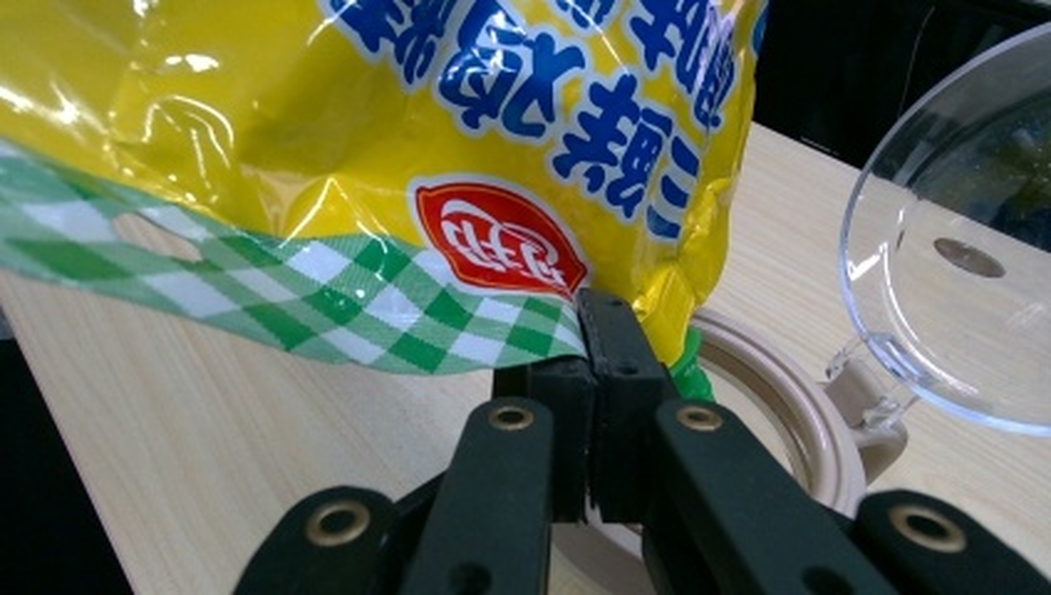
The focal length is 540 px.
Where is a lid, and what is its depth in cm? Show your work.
Position in the image: (948, 226)
Edges: (945, 80), (945, 407)
Size in pixels = 407 − 80 = 327 px
True size ≈ 7.2 cm
Depth = focal length × true size / size in pixels = 540 × 7.2 / 327 = 11.9 cm
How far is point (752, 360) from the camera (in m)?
0.140
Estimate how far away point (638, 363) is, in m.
0.081
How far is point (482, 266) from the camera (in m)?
0.093
